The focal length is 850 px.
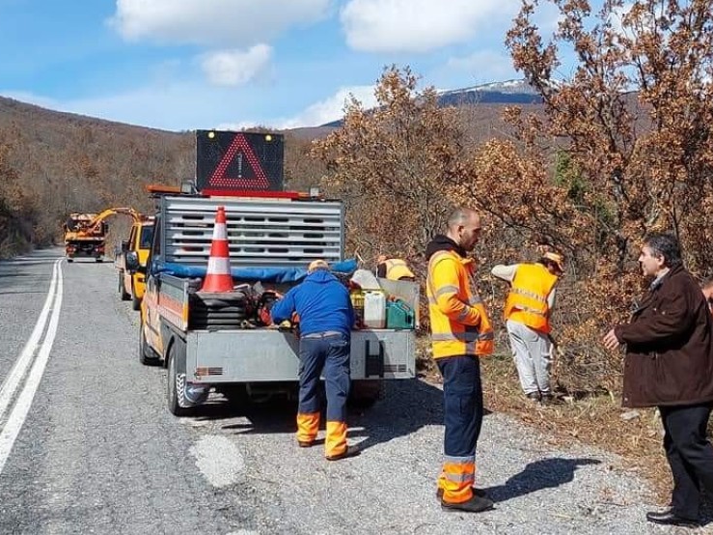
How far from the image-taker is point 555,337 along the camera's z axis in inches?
404

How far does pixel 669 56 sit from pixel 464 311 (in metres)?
4.74

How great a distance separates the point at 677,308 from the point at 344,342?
2.85 m

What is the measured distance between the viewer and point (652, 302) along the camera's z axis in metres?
4.94

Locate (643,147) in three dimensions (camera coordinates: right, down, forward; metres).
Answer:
(2.90, -1.22, 8.60)

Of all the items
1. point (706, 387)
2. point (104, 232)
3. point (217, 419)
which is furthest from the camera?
point (104, 232)

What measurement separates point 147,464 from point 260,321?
1779mm

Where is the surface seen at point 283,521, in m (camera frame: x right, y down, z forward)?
(-0.43, 1.49, 5.02)

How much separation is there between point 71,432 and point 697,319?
16.7 feet

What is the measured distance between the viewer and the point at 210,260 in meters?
8.16

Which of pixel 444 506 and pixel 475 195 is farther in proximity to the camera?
pixel 475 195

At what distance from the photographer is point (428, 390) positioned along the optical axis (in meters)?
9.34

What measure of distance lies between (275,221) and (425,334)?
410cm

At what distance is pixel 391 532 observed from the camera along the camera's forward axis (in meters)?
4.88

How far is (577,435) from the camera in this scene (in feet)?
24.2

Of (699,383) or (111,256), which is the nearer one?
(699,383)

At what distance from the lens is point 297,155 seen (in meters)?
36.0

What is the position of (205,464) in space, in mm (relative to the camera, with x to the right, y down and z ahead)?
(-1107, 1436, 6279)

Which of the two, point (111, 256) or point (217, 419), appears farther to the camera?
point (111, 256)

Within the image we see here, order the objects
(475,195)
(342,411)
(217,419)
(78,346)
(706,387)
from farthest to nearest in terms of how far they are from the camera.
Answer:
(78,346), (475,195), (217,419), (342,411), (706,387)

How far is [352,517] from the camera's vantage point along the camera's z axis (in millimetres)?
5131

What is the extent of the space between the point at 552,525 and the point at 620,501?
28.5 inches

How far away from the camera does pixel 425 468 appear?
245 inches
